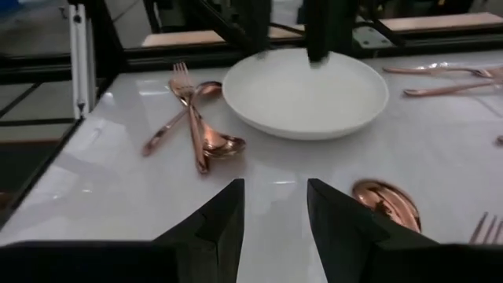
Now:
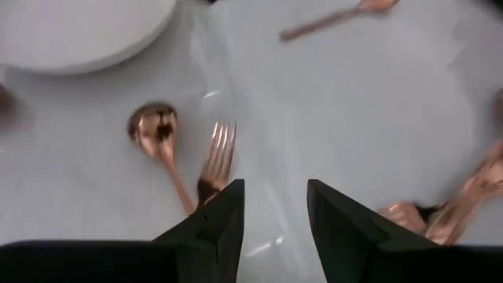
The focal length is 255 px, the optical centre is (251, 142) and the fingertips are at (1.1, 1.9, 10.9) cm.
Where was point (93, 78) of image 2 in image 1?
[299, 146]
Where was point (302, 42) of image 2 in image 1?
out of view
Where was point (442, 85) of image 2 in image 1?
out of view
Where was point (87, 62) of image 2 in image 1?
[300, 132]
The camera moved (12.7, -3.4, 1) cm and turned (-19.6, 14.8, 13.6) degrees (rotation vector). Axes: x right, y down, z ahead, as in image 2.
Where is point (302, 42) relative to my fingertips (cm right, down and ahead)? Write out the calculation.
Same point in image 1: out of view, so can't triangulate
Depth by eye ~ 27.2 cm
Right of the camera = (x - centre x) * depth / focal length = (302 - 251) * 27.2 / 255 = 5.4 cm
Down from the camera = (y - centre y) * depth / focal length = (42 - 142) * 27.2 / 255 = -10.7 cm
Offset = (right, down, depth) - fingertips = (5.4, -10.7, 27.2) - (1.1, 1.9, 10.9) = (4.3, -12.6, 16.3) cm
Between the fingers? no
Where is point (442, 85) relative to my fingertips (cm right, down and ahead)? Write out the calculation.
Same point in image 1: out of view, so can't triangulate
Depth by eye ~ 24.9 cm
Right of the camera ~ 18.9 cm
Down from the camera ~ -5.7 cm
Offset = (right, down, depth) - fingertips = (18.9, -5.7, 24.9) - (1.1, 1.9, 10.9) = (17.8, -7.6, 14.0) cm
Between the fingers? no
